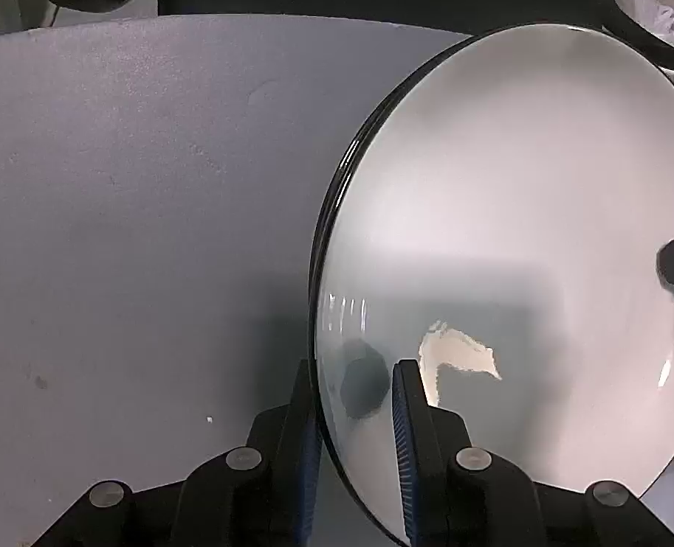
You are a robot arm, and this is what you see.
What's the distance from my viewpoint to the point at (x=127, y=324)?
Answer: about 15.8 centimeters
What depth does the camera see the point at (x=359, y=407) at?
Answer: about 12.3 centimeters
Depth reading at the point at (x=523, y=335)?
Answer: about 15.1 centimeters
Camera-to-point at (x=326, y=155) range?
Answer: about 16.1 centimeters
I want to know how far the point at (x=129, y=469) is from the point at (x=359, y=407).
Answer: about 11.4 centimeters
